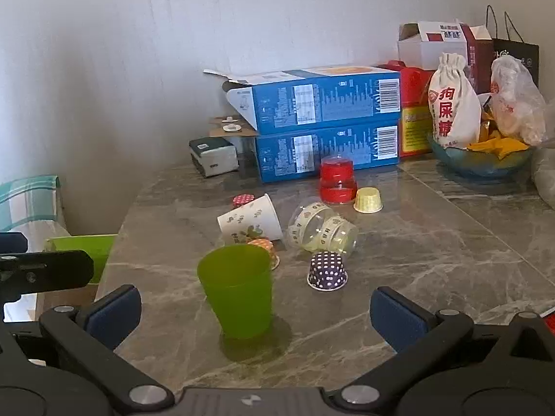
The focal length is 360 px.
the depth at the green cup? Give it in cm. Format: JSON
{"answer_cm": 37}

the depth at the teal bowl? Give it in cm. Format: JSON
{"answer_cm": 58}

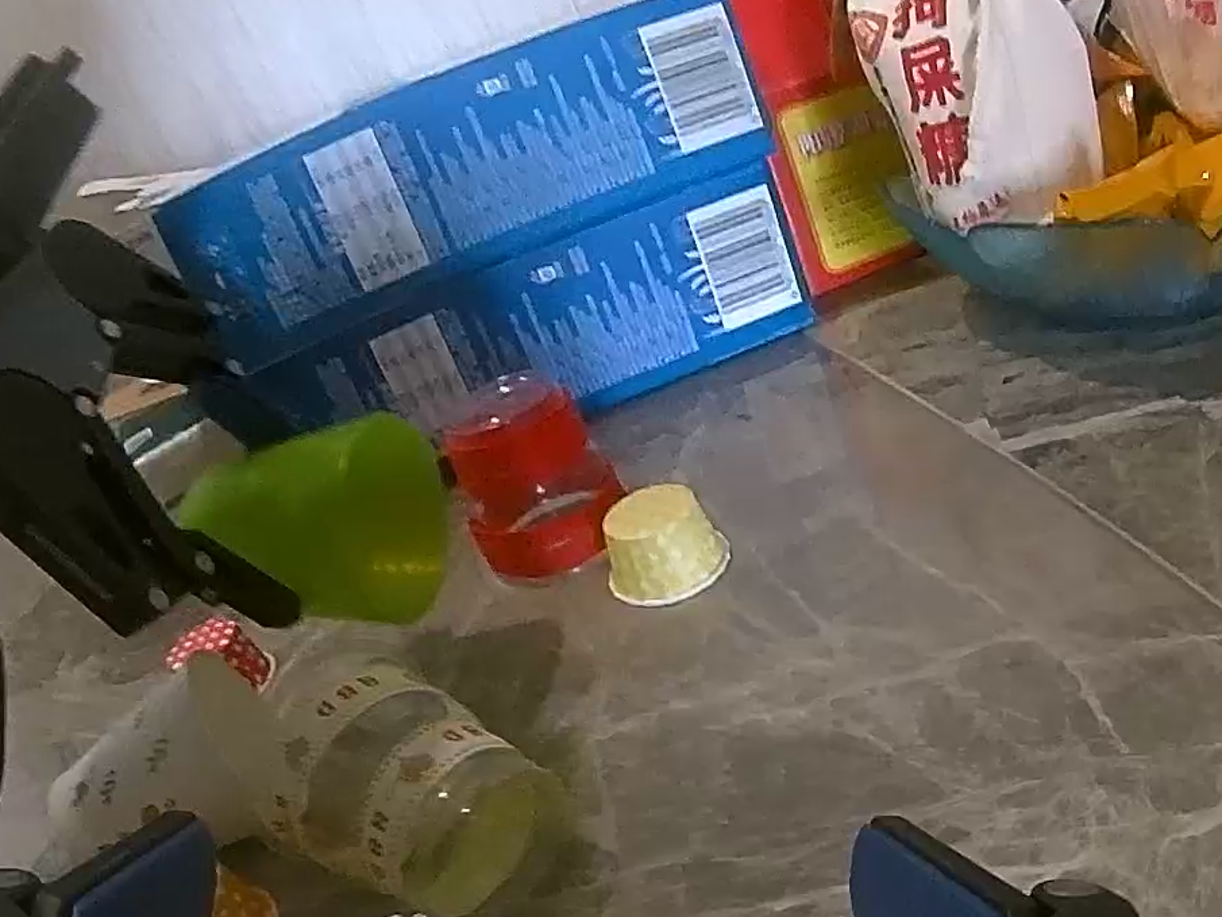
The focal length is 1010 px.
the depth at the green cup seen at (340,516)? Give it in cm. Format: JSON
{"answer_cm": 32}

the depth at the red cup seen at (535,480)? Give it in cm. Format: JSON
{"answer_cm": 40}

